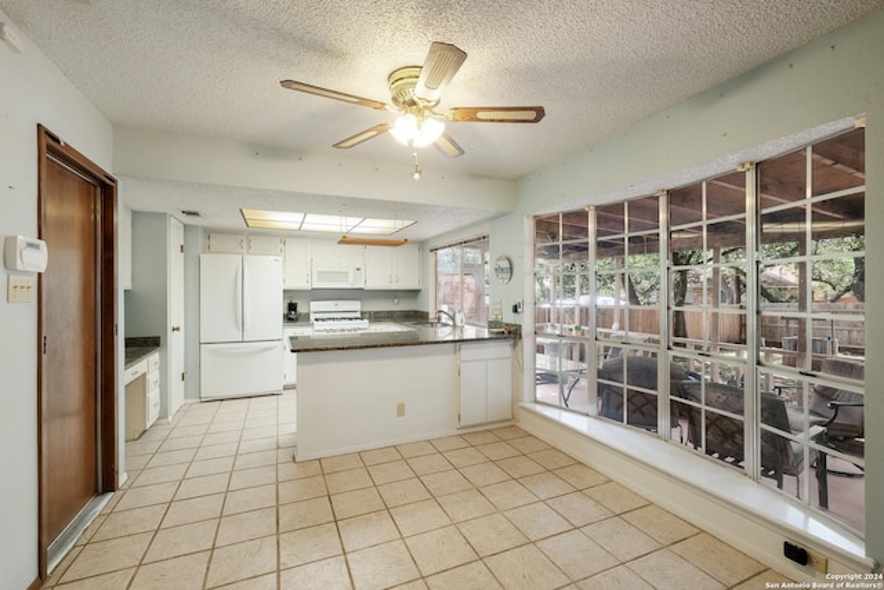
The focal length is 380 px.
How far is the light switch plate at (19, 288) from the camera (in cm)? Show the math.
Endpoints: (7, 289), (35, 289)
True size: about 11.8 cm
Apparent size = 35 - 7 = 28 px
Depth = focal length * true size / apparent size = 380 * 11.8 / 28 = 160.1 cm
